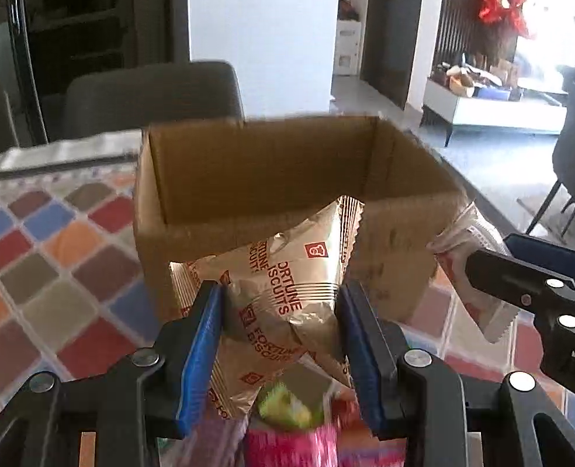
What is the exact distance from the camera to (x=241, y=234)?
8.10 inches

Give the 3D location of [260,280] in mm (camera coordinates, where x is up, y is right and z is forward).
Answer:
(-15, -9, 114)

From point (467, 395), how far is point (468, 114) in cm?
251.8

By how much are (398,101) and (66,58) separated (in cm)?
304.2

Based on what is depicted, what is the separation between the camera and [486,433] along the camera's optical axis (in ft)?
0.222

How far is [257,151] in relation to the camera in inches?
13.12

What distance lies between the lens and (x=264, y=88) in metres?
1.398

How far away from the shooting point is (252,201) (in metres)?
0.368

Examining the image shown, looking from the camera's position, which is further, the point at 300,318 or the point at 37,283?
the point at 37,283

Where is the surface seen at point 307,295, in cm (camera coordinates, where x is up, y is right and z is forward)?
(-1.9, 0.6, 10.8)

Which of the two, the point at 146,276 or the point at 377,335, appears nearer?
the point at 377,335

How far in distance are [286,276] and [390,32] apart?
352.9cm

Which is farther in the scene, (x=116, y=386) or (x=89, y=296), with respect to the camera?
(x=89, y=296)

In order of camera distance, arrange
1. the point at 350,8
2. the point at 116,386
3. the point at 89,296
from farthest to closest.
the point at 350,8, the point at 89,296, the point at 116,386

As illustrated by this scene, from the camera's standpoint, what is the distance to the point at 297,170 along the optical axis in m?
0.358

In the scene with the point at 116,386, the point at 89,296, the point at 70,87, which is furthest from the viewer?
the point at 70,87

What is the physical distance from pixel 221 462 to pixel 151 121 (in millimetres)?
624

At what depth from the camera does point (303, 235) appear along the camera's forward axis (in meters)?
0.122

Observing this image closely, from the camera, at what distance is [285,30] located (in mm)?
1255

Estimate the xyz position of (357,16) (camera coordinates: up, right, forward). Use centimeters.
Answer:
(221.8, 73.8, 316.1)

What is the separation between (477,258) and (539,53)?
3.382m

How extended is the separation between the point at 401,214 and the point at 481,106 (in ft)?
7.914

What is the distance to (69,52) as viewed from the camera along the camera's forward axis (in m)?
2.495
